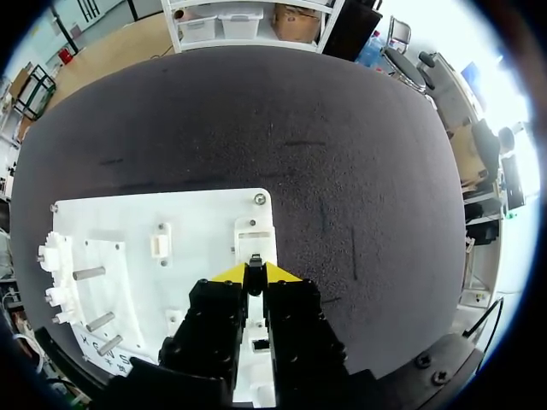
At which pixel can you see the board, and how far away, in mm?
(197,222), 141 millimetres

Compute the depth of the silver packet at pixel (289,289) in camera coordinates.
Not in view.

What's the z-distance of the surface at (363,225) from the camera?
About 165 millimetres.

